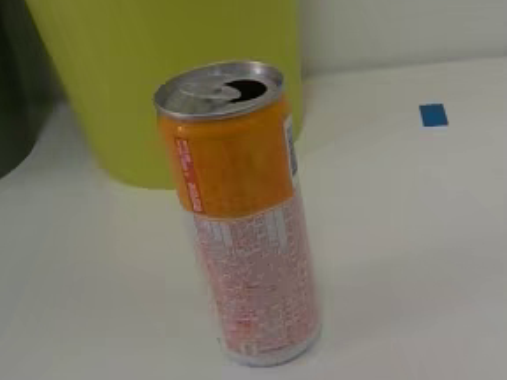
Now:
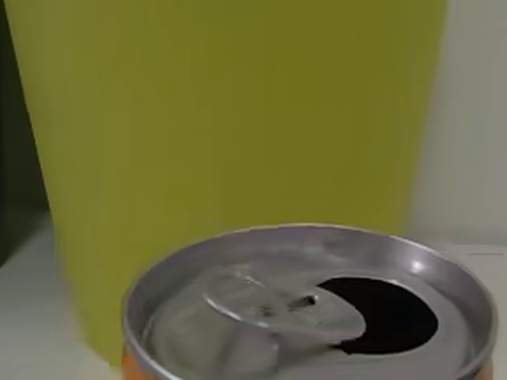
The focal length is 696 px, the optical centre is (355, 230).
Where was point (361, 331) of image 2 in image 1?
[239, 95]
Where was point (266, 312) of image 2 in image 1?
[204, 94]
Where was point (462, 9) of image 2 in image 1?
out of view
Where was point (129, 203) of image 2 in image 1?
[122, 80]
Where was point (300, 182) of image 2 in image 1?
[221, 47]
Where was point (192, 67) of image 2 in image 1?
out of view
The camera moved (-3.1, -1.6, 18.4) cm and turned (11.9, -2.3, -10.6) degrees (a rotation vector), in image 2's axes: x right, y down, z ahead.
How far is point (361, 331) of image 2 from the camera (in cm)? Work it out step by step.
Same point in image 1: (239, 95)
Lens distortion: small
With the camera's turn undone = (239, 95) rotated by (-11.9, 2.3, 10.6) degrees = (282, 225)
Parallax in y = 225 - 331 = -106 px
Pixels from centre = 225 - 230 = -5 px
Depth = (focal length · move down - pixels from centre · move ahead) / parallax = (696 · (-1.6) - (-5) · 18.4) / (-106) = (-1113.6 - (-92)) / (-106) = -1021.6 / (-106) = 9.6 cm
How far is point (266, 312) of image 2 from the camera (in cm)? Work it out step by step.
Same point in image 1: (204, 94)
Lens distortion: small
With the camera's turn undone = (204, 94) rotated by (-11.9, 2.3, 10.6) degrees = (250, 218)
Parallax in y = 218 - 312 = -94 px
Pixels from centre = 218 - 230 = -12 px
Depth = (focal length · move down - pixels from centre · move ahead) / parallax = (696 · (-1.6) - (-12) · 18.4) / (-94) = (-1113.6 - (-220.8)) / (-94) = -892.8 / (-94) = 9.5 cm
